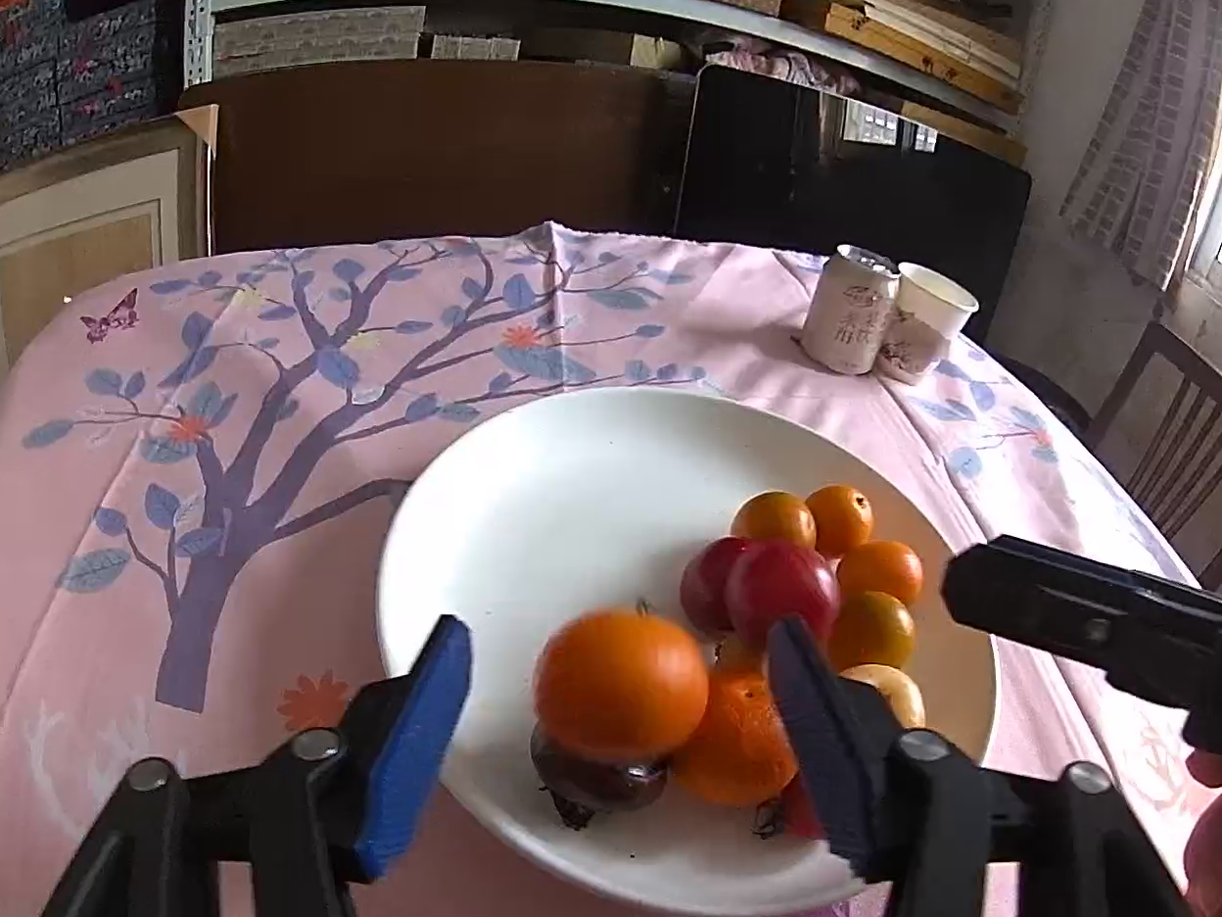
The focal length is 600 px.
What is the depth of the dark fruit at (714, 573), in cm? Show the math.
True size ~ 3.8 cm
Opposite edges: (699, 630), (724, 537)
Size in the image = sqrt((724 - 699)**2 + (630 - 537)**2) = 96 px
Depth = focal length * true size / size in the image = 600 * 3.8 / 96 = 23.8 cm
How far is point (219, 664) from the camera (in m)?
0.194
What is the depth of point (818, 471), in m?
0.313
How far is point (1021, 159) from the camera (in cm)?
118.9
